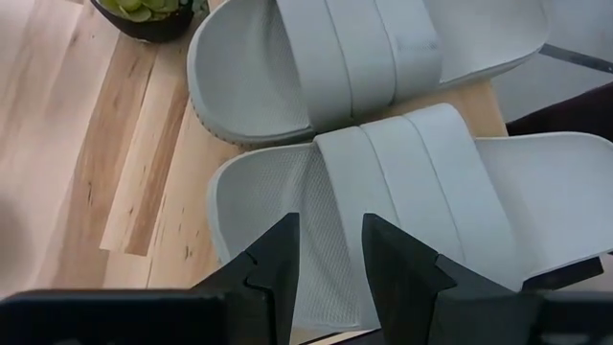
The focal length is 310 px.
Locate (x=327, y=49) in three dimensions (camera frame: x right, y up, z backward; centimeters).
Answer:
(0.9, 6.1, -15.0)

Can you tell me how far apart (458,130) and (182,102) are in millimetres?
290

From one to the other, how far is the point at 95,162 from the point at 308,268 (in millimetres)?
271

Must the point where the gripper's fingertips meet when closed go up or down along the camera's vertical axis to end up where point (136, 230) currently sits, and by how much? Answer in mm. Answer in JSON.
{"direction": "down", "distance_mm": 35}

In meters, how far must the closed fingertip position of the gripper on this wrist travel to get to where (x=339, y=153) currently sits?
0.047

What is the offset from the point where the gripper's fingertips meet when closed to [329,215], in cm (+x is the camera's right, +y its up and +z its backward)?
(0.0, -0.1, -4.7)

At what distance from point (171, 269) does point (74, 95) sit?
206 mm

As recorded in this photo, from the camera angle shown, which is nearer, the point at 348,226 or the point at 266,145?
the point at 348,226

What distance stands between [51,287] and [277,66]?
29.6cm

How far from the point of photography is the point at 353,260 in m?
0.138

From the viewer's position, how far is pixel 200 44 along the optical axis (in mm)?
167

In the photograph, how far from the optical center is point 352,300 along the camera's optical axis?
14.9 centimetres

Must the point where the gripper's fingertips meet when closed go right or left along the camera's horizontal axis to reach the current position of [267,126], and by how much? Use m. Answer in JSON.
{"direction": "left", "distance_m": 0.032}

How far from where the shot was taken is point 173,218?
0.314 m

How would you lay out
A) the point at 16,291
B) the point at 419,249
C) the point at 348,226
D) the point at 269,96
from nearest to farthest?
1. the point at 419,249
2. the point at 348,226
3. the point at 269,96
4. the point at 16,291

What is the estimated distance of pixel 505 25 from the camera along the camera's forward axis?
0.198 m

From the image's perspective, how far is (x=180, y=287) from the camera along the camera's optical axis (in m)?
0.304

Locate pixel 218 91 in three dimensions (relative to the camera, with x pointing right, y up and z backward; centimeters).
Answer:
(-5.0, 4.7, -17.2)

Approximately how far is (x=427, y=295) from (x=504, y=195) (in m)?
0.149

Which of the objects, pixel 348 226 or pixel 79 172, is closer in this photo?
pixel 348 226

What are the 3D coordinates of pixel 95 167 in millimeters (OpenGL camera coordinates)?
(-214, 8, -308)

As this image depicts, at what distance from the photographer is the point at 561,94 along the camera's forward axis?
1.577 m

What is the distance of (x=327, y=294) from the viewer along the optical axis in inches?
5.94

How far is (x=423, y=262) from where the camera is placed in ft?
0.231

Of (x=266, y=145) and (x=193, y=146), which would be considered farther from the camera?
(x=193, y=146)

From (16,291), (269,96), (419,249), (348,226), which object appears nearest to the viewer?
(419,249)

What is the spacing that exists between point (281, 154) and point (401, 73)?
71mm
